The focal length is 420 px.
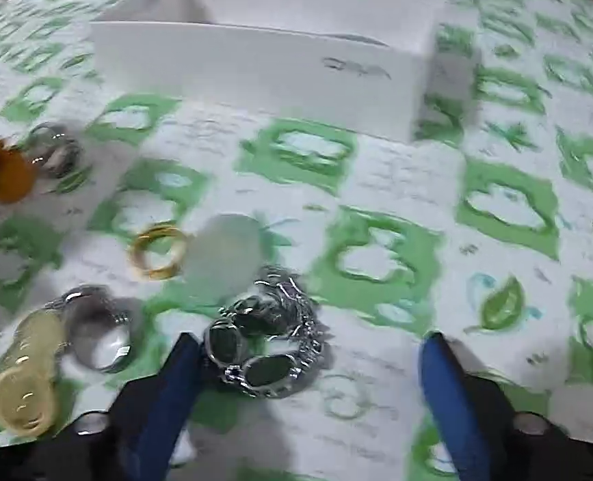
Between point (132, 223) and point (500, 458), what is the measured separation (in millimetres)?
145

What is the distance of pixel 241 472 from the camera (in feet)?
0.32

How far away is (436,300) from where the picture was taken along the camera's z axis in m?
0.13

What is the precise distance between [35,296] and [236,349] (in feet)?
0.27

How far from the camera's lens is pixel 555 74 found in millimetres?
216

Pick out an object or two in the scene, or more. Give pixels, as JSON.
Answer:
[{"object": "silver chain bracelet", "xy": [269, 344]}]

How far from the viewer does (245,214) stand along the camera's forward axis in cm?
15.7

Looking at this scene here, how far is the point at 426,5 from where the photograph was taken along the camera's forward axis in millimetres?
204

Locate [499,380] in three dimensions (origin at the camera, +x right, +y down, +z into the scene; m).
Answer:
(0.061, 0.042, 0.111)

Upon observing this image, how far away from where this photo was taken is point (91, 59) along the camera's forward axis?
0.25 m

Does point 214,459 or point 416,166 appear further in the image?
point 416,166

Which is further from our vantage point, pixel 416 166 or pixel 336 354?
pixel 416 166

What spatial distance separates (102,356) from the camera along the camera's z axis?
0.397 feet

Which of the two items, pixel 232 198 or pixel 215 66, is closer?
pixel 232 198

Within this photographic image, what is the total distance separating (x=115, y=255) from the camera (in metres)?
0.15

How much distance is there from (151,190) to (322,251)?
0.08 m

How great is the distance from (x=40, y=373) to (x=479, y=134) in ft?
0.67

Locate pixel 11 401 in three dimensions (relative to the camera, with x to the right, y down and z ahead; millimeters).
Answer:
(-89, 50, 102)
